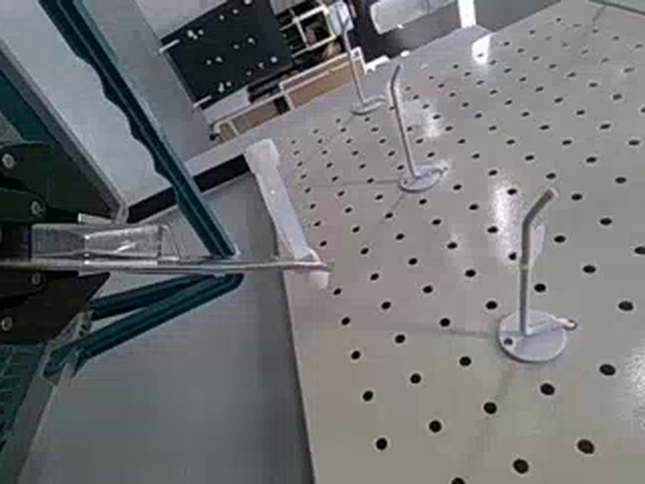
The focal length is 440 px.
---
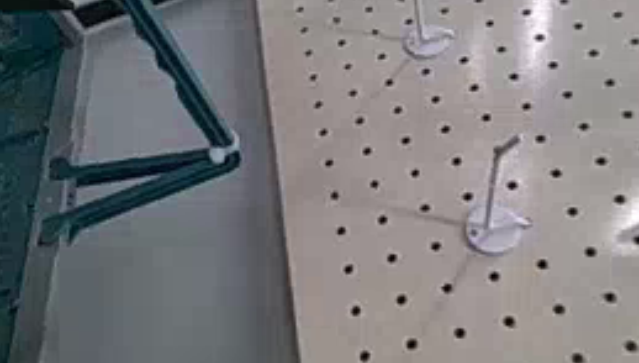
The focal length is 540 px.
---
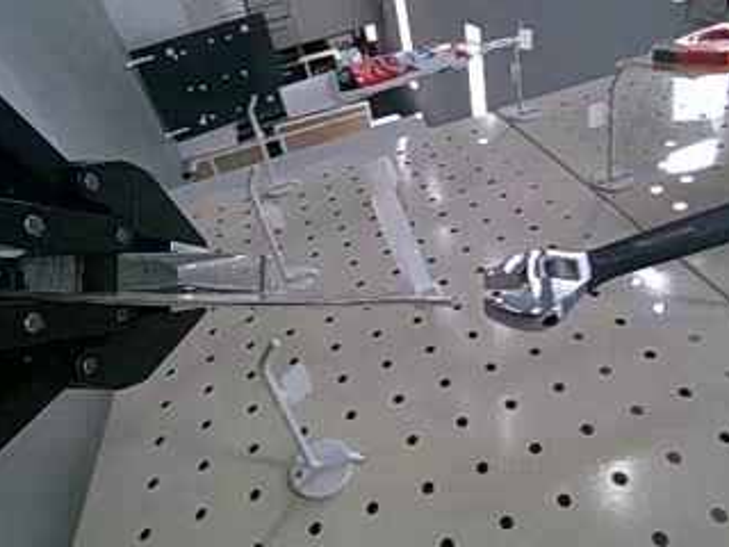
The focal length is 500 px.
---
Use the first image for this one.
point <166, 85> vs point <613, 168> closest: point <613, 168>
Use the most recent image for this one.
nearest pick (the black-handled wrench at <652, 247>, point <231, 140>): the black-handled wrench at <652, 247>
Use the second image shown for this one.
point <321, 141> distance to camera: 405 millimetres
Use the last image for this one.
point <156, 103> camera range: 4350 millimetres
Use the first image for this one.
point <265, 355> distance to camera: 345 millimetres
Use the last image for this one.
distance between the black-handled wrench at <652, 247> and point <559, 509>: 127 millimetres
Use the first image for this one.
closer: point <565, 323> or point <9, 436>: point <9, 436>
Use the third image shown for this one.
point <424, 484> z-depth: 243 millimetres
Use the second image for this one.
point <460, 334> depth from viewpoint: 305 millimetres
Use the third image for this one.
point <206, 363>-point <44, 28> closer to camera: point <206, 363>
